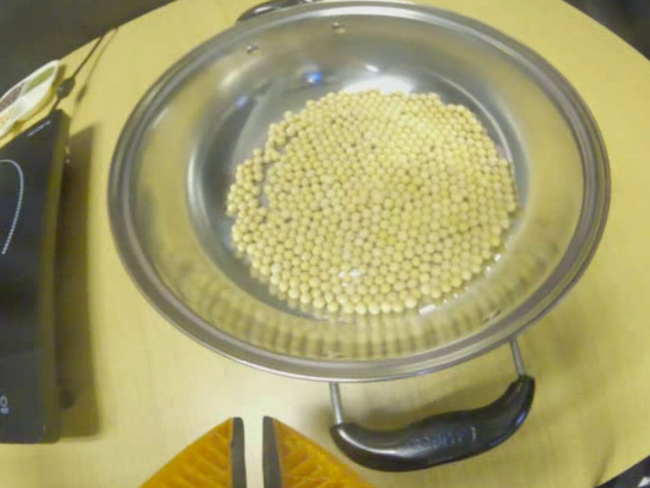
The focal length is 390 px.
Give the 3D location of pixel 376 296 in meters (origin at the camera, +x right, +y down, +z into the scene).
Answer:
(0.030, 0.033, 0.216)

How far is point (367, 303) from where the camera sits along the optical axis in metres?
0.214

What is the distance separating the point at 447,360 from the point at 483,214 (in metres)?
0.126

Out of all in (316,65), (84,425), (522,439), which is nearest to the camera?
(522,439)

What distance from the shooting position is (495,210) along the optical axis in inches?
9.12

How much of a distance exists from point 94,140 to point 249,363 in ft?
1.164

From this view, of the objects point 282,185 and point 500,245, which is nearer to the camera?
point 500,245

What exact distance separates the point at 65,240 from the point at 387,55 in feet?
1.103

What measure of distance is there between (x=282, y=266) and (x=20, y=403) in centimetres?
20.2

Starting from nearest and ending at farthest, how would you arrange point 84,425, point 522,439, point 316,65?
point 522,439
point 84,425
point 316,65

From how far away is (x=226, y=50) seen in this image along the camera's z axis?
25.0 centimetres

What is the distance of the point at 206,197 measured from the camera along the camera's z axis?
0.251 meters

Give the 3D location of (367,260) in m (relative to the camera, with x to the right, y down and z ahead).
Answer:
(0.026, 0.011, 0.227)

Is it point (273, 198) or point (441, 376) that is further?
point (273, 198)

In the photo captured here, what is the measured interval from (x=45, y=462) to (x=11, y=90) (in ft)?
2.212

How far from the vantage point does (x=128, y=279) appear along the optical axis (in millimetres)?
260

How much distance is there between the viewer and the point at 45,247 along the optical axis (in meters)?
0.227

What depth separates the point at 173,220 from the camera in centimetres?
22.1

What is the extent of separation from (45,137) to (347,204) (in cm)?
30.1

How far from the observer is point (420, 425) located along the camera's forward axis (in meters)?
0.150

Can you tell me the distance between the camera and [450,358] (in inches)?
5.71

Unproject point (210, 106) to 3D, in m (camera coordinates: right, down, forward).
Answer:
(-0.080, -0.117, 0.259)
